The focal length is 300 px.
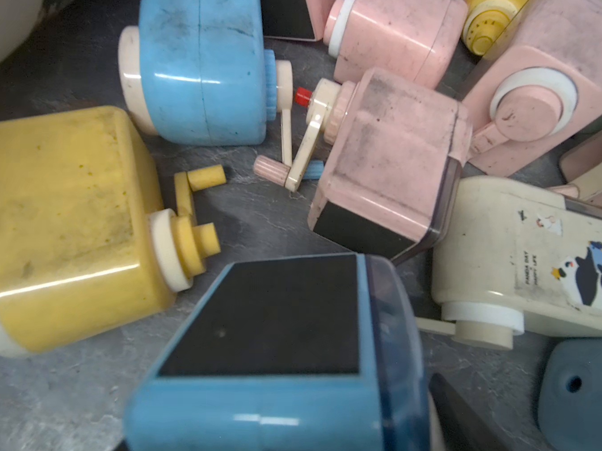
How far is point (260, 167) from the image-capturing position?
0.165m

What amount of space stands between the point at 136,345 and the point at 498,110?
0.207 meters

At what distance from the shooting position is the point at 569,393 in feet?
0.464

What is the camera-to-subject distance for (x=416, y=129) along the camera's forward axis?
0.136 meters

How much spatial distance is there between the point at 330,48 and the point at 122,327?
0.187 m

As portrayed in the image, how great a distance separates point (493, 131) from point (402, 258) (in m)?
0.083

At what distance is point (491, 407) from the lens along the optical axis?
14.9 cm

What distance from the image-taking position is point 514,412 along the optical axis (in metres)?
0.151

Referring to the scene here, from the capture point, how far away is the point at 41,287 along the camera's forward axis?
0.344ft

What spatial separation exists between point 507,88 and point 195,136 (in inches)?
6.17

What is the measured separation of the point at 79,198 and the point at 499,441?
0.147m

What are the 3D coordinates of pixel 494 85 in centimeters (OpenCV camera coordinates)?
(10.1, -6.8, 15.4)

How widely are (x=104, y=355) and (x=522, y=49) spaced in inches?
9.23

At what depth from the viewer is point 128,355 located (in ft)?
0.464

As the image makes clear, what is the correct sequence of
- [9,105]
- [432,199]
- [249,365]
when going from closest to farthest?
[249,365] → [432,199] → [9,105]

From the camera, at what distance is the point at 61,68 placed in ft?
0.613

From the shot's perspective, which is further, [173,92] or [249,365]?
[173,92]

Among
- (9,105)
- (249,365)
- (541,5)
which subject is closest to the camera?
(249,365)

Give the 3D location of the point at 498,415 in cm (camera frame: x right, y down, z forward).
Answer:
(9.9, 8.9, 14.8)

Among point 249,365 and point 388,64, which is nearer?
point 249,365

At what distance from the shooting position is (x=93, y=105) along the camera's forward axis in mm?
182

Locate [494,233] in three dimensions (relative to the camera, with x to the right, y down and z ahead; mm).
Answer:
(88, 3, 136)

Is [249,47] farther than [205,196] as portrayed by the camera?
No
